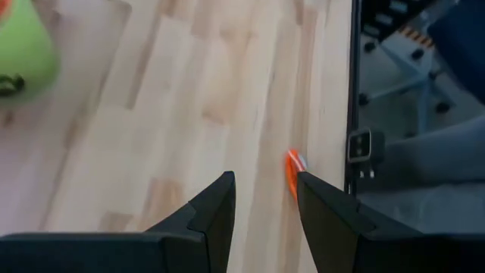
Query: Would you say the green cup is less than 70cm from the gripper's fingertips?
Result: Yes.
